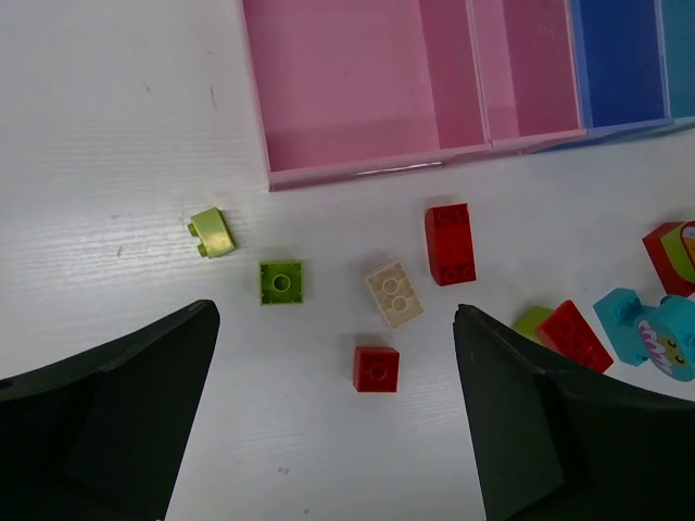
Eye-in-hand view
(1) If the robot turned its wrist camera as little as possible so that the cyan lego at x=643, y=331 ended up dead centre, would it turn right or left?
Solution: right
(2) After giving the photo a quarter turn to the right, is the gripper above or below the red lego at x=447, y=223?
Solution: above
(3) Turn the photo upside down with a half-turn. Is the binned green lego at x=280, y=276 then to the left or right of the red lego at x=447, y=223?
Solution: right
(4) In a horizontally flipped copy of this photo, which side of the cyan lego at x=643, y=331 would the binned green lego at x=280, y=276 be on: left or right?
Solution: right
